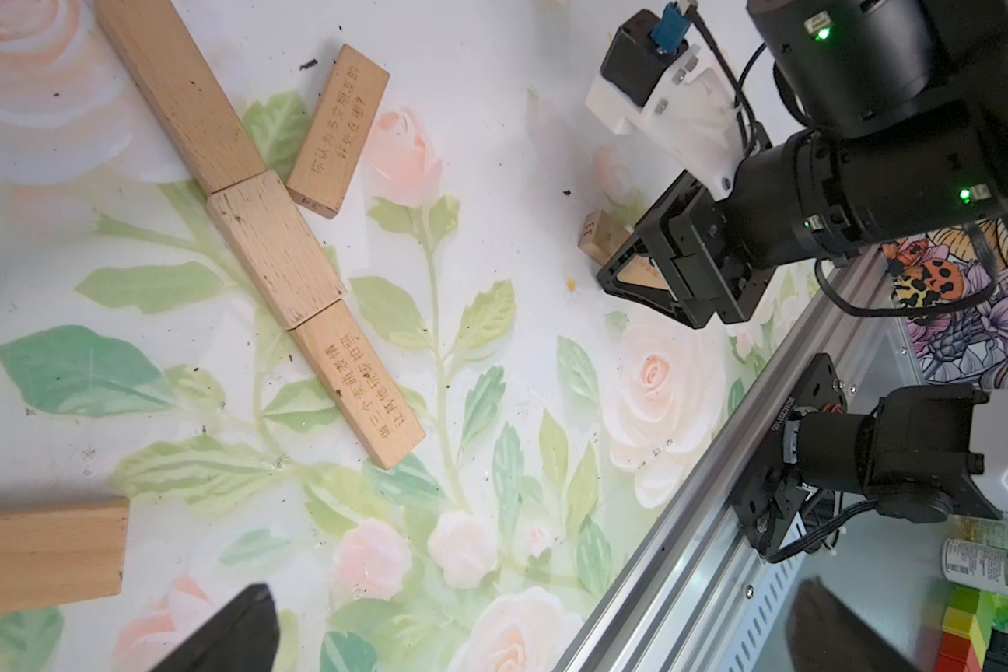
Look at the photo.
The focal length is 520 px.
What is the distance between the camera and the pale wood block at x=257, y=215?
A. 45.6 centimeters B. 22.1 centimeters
B. 22.1 centimeters
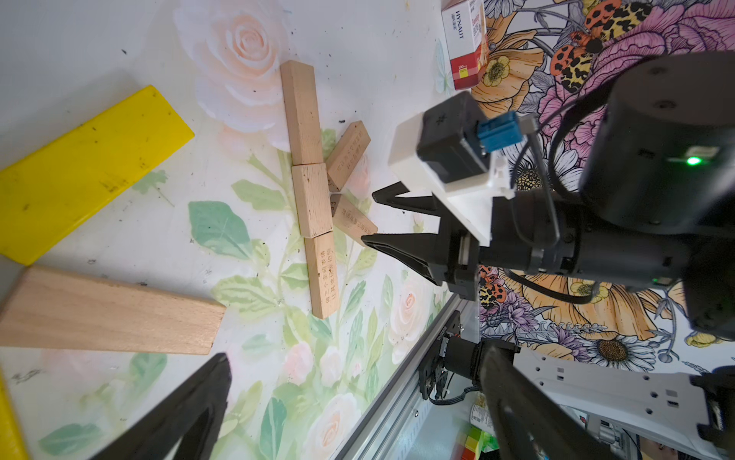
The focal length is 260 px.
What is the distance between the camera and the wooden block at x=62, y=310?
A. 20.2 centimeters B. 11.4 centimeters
B. 11.4 centimeters
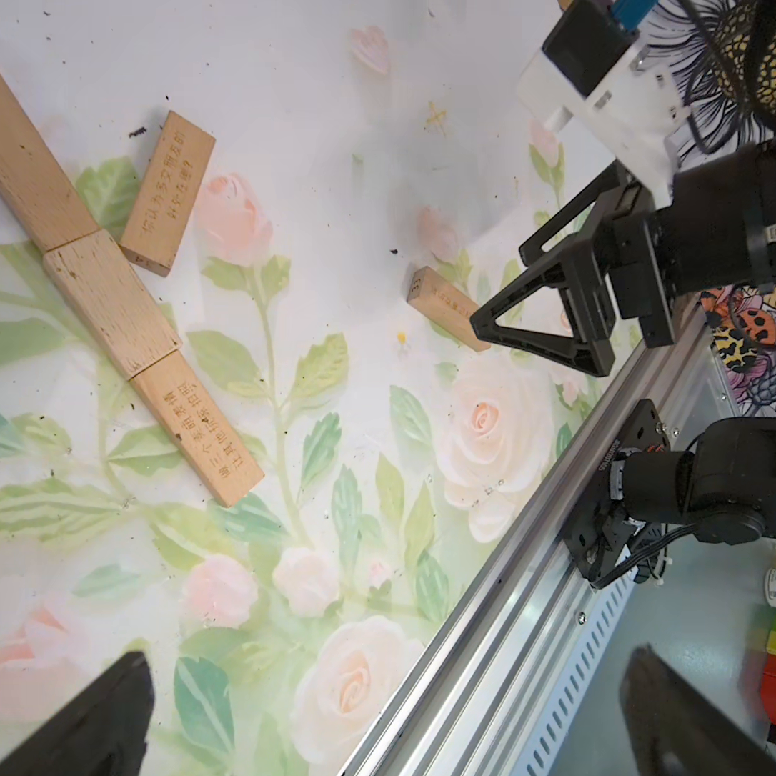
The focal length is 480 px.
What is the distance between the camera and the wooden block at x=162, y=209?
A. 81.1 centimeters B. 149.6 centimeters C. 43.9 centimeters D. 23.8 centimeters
D. 23.8 centimeters
